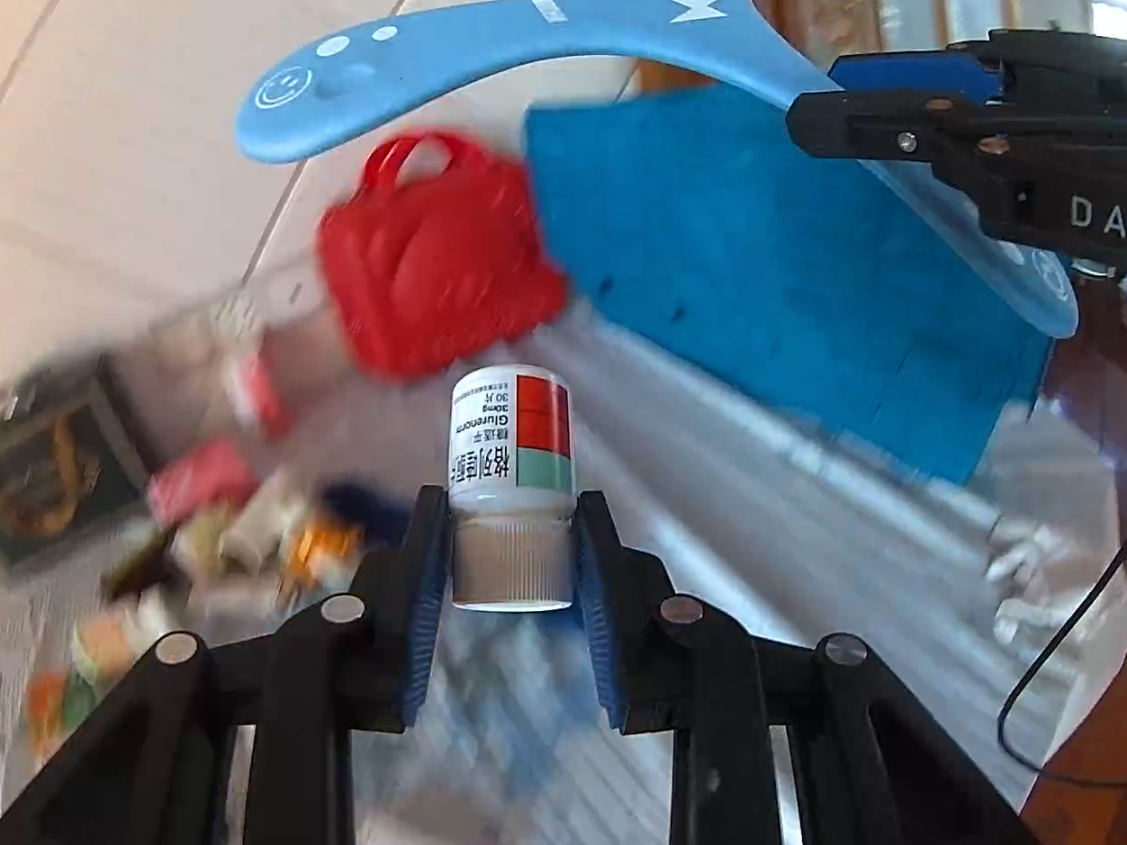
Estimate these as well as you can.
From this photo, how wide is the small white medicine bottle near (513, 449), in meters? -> 0.028m
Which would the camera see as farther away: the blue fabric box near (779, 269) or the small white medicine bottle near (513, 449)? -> the blue fabric box
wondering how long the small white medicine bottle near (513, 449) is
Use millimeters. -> 55mm
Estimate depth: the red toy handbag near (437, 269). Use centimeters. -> 62.6cm
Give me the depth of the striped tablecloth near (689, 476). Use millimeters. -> 455mm
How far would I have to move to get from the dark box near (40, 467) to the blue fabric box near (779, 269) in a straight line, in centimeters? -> 76.7cm
